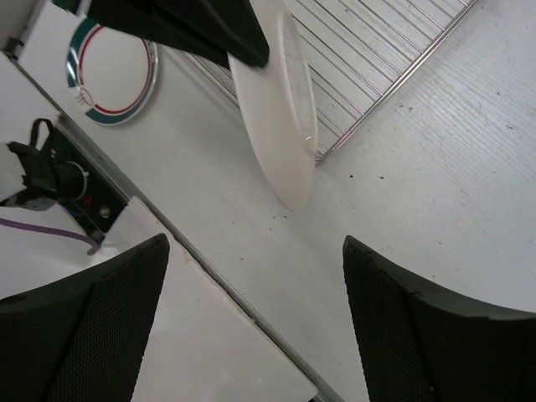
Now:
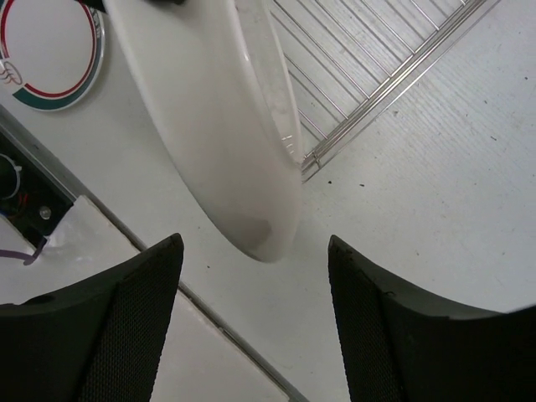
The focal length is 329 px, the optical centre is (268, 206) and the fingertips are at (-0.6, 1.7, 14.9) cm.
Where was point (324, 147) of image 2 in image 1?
[344, 144]
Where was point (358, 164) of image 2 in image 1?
[377, 158]
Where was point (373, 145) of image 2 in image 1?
[391, 139]
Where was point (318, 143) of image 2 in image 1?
[338, 140]
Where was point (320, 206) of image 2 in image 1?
[342, 199]
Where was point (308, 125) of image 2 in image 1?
[330, 125]
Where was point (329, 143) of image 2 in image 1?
[349, 140]
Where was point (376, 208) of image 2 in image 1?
[396, 199]
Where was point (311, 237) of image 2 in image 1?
[336, 228]
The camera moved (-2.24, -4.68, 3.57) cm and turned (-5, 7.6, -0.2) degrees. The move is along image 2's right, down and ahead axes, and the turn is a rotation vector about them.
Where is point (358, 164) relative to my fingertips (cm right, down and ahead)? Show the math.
In image 1: (377, 158)
Lens distortion: small
Corrected for the turn = (377, 158) rotated by (5, -7.6, 0.2) degrees = (332, 131)
Parallax in y = 131 - 164 = -33 px
Pixels from centre = 131 - 206 = -75 px
Depth = (focal length · move down - pixels from centre · move ahead) / parallax = (329 · (-4.68) - (-75) · 3.57) / (-33) = (-1539.72 - (-267.75)) / (-33) = -1271.97 / (-33) = 38.5 cm
Right of the camera = (x - centre x) · depth / focal length = (358 - 268) · 38.5 / 329 = 10.5 cm
Down from the camera = (y - centre y) · depth / focal length = (164 - 206) · 38.5 / 329 = -4.9 cm
From the fingertips = (right, down, depth) - fingertips = (10.5, -4.9, 38.5) - (-0.6, 1.7, 14.9) = (11.1, -6.6, 23.6) cm
Between the fingers? no
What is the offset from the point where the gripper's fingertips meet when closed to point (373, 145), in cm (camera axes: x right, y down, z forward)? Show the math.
In image 1: (391, 139)
Lens distortion: small
Corrected for the turn = (391, 139) rotated by (5, -7.6, 0.2) degrees = (346, 112)
Parallax in y = 112 - 145 = -33 px
Pixels from centre = 112 - 206 = -94 px
Depth = (focal length · move down - pixels from centre · move ahead) / parallax = (329 · (-4.68) - (-94) · 3.57) / (-33) = (-1539.72 - (-335.58)) / (-33) = -1204.14 / (-33) = 36.5 cm
Right of the camera ≈ 11.8 cm
Down from the camera ≈ -6.8 cm
From the fingertips = (right, down, depth) - fingertips = (11.8, -6.8, 36.5) - (-0.6, 1.7, 14.9) = (12.4, -8.5, 21.6) cm
Between the fingers? no
